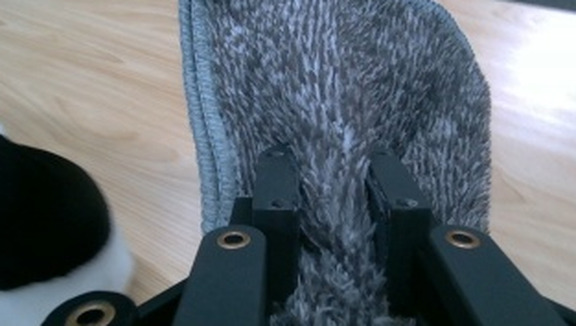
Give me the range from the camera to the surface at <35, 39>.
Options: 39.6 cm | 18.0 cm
39.6 cm
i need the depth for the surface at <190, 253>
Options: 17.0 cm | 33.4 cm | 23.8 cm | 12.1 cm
23.8 cm
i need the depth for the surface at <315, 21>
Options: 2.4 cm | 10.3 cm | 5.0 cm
10.3 cm
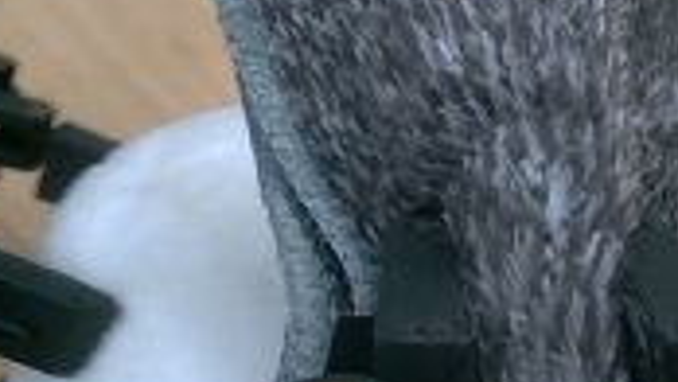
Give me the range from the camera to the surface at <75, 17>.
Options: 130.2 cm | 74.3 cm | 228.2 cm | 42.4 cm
42.4 cm
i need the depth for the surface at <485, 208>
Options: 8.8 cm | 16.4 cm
8.8 cm
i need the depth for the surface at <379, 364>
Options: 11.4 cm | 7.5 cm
7.5 cm
